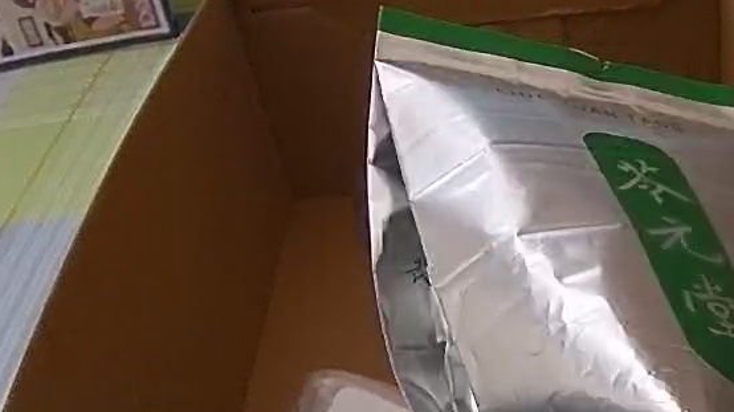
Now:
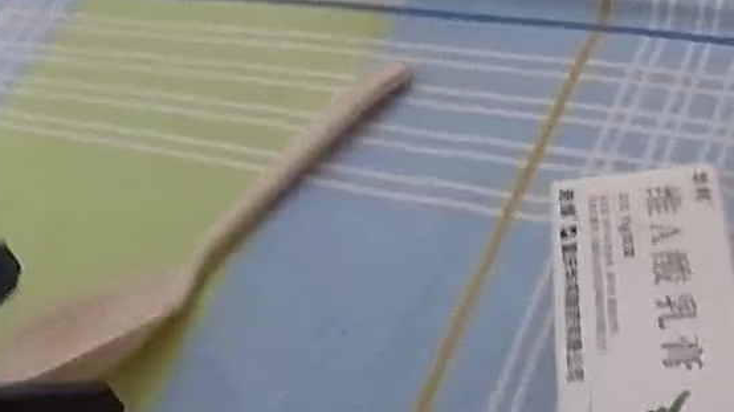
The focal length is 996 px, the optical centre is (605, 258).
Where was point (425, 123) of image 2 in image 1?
out of view
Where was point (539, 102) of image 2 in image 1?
out of view
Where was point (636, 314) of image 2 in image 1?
out of view
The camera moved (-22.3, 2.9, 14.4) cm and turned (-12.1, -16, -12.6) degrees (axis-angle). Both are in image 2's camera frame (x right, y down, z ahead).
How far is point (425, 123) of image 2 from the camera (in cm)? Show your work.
In image 1: out of view, so can't triangulate
Estimated depth ≈ 28.1 cm
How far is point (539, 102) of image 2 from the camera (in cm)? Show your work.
In image 1: out of view, so can't triangulate
Estimated depth ≈ 28.0 cm
